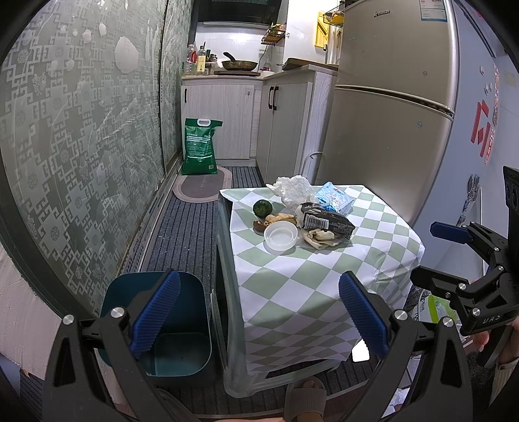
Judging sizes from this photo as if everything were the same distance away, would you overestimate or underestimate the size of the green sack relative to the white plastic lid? Underestimate
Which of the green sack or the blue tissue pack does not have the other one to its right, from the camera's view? The blue tissue pack
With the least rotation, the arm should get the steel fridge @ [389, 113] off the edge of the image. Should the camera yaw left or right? Left
